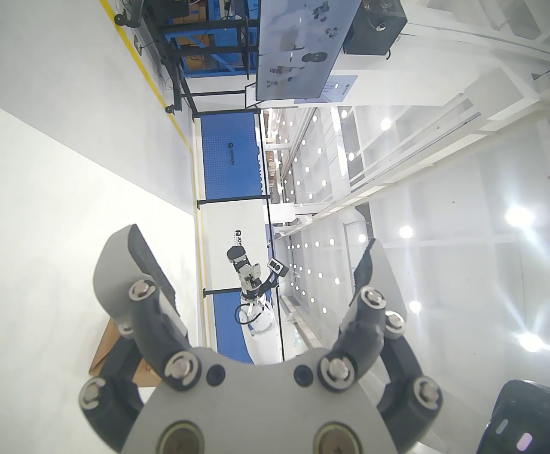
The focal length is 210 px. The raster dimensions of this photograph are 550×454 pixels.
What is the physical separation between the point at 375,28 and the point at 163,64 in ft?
8.074

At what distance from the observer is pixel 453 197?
368.3cm

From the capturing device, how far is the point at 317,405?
0.049 metres

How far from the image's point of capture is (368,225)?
5461mm

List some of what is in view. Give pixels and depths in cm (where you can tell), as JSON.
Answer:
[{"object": "table", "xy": [65, 215], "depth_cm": 23.1}, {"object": "carton", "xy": [103, 348]}]

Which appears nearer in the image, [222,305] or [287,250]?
[222,305]

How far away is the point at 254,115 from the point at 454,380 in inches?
242.97

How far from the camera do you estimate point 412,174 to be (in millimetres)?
4307

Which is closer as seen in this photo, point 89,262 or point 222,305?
point 89,262

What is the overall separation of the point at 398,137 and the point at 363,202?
5.738 feet

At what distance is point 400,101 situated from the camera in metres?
3.303

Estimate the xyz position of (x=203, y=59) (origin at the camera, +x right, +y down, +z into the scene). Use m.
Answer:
(-0.725, -2.075, 2.400)

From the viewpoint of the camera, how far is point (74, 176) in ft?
0.816

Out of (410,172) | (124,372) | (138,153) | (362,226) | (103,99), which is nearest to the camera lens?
(124,372)

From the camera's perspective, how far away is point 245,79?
107.98 inches

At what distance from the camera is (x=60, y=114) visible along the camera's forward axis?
87.1 centimetres

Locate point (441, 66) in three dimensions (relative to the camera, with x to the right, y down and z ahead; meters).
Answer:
(2.665, -2.454, 2.783)

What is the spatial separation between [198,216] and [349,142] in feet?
15.605
